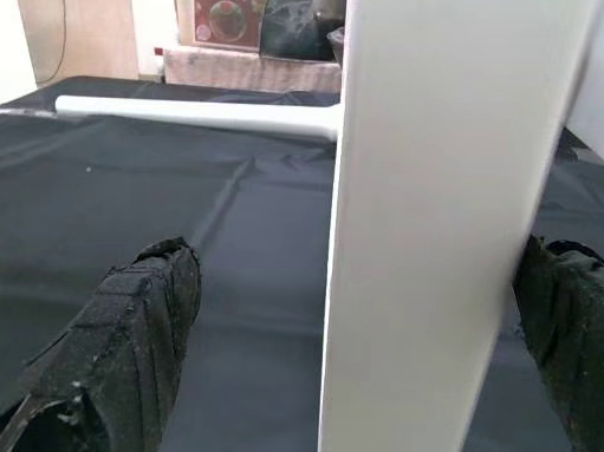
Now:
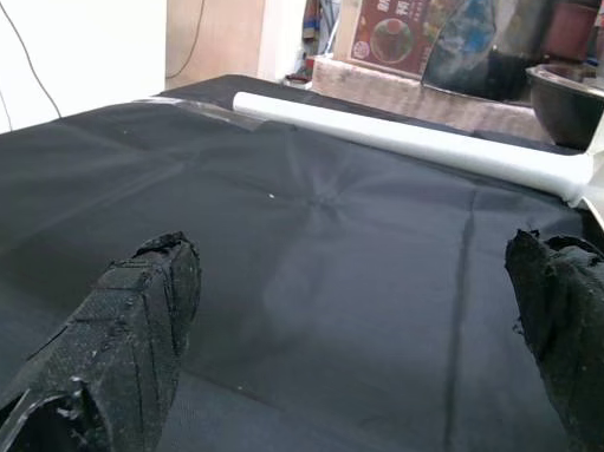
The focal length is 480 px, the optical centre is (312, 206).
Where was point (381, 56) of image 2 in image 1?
[221, 35]
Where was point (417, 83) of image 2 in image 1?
[257, 55]
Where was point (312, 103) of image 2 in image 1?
[144, 91]
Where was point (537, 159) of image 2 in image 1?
[302, 111]
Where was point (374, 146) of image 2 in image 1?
[183, 121]
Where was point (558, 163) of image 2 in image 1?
[317, 111]
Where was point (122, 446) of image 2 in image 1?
on the gripper
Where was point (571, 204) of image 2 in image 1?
[332, 140]
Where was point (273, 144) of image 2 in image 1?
[94, 133]
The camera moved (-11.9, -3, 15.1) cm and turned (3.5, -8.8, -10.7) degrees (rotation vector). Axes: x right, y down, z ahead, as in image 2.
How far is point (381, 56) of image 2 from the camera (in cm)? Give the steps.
In image 1: (221, 35)
Lens distortion: small
Corrected for the turn = (221, 35) rotated by (-3.5, 8.8, 10.7) degrees = (326, 62)
Shift in x = 326 - 381 = -55 px
Pixels from centre = 326 - 312 = 14 px
Depth = (focal length · move right - pixels from centre · move ahead) / shift = (480 · (-11.9) - 14 · 15.1) / (-55) = (-5712 - 211.4) / (-55) = -5923.4 / (-55) = 107.7 cm
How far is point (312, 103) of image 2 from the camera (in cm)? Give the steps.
In image 1: (144, 91)
Lens distortion: small
Corrected for the turn = (144, 91) rotated by (-3.5, 8.8, 10.7) degrees = (244, 104)
Shift in x = 244 - 312 = -68 px
Pixels from centre = 244 - 312 = -68 px
Depth = (focal length · move right - pixels from centre · move ahead) / shift = (480 · (-11.9) - (-68) · 15.1) / (-68) = (-5712 - (-1026.8)) / (-68) = -4685.2 / (-68) = 68.9 cm
